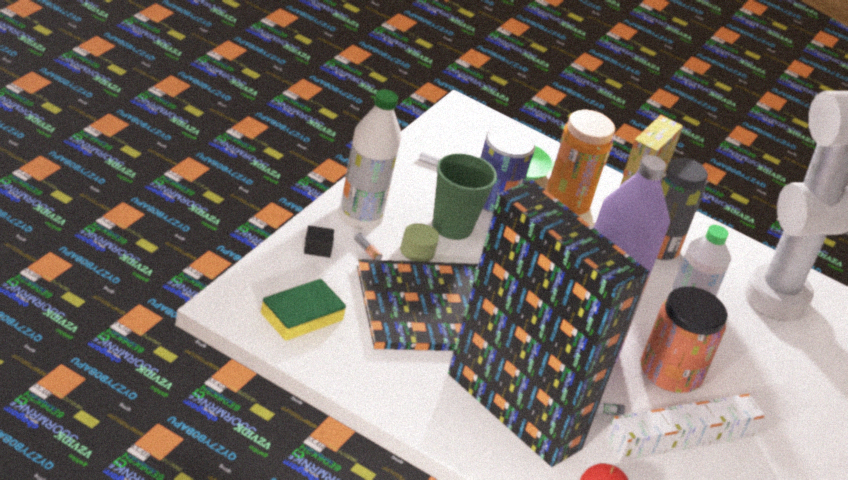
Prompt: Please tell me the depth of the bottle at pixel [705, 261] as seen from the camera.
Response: 2.12 m

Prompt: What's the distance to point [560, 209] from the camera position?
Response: 1.80 m

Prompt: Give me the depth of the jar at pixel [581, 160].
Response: 2.23 m

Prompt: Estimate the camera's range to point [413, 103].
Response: 3.78 m

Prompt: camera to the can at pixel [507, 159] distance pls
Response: 2.20 m

